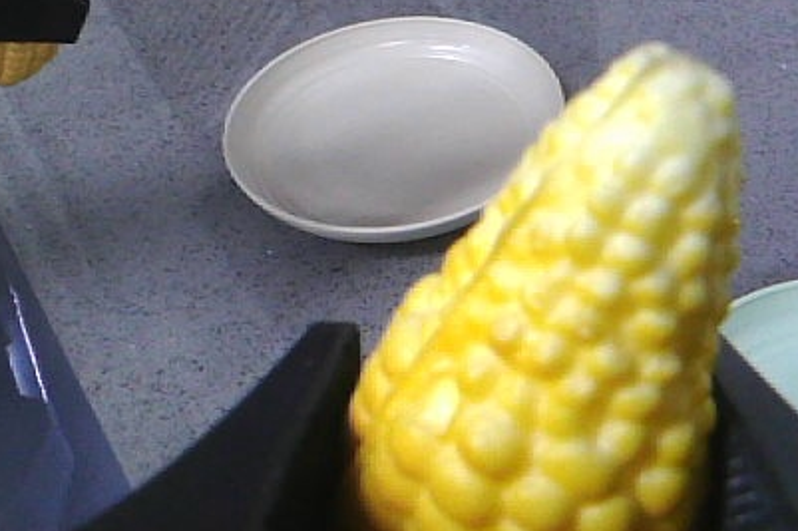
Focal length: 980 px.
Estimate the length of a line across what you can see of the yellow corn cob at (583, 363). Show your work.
Actual size ≈ 3.2 cm
Endpoints: (385, 336), (708, 380)
Size in pixels = √((708 − 385)² + (380 − 336)²) = 326 px
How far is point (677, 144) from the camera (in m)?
0.086
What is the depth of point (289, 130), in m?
0.618
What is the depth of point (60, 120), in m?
0.665
